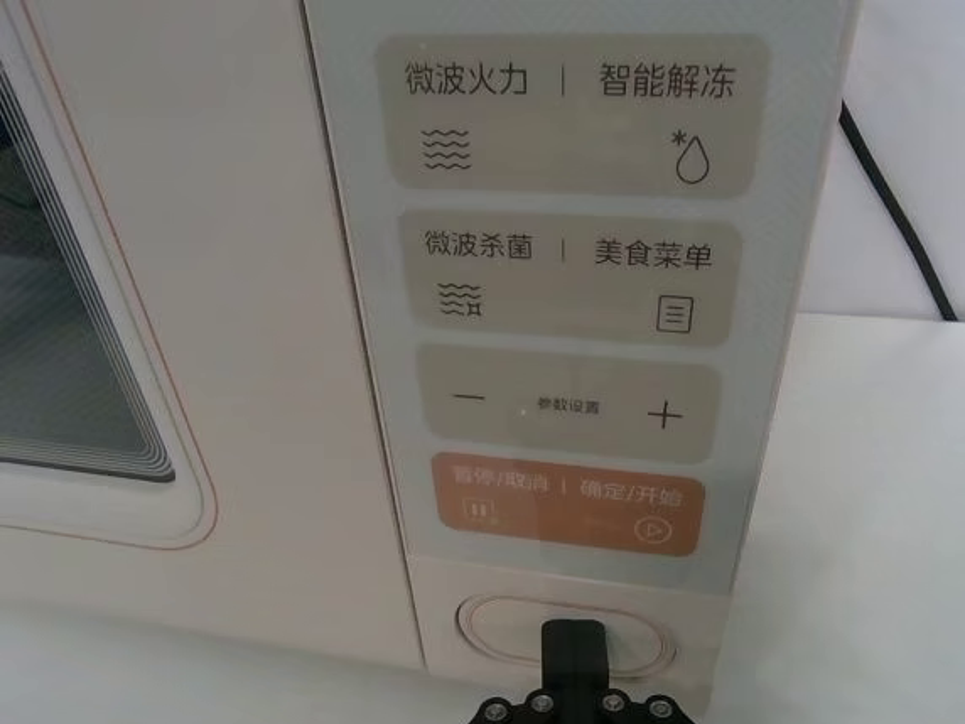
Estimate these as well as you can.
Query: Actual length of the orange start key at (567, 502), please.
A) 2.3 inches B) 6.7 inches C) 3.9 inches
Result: A
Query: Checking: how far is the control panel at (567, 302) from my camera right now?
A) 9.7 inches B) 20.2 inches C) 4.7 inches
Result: C
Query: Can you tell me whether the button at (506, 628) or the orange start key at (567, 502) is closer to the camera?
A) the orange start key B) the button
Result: A
